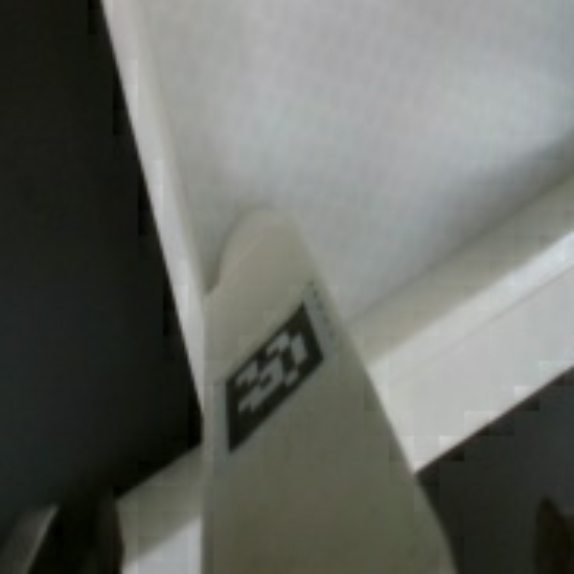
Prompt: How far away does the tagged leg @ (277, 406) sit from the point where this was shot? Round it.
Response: 4 in.

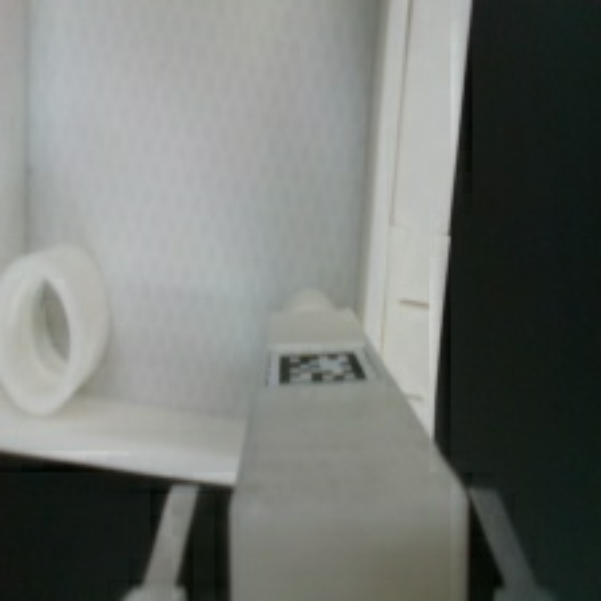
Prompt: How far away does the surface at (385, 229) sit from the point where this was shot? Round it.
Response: 6 in.

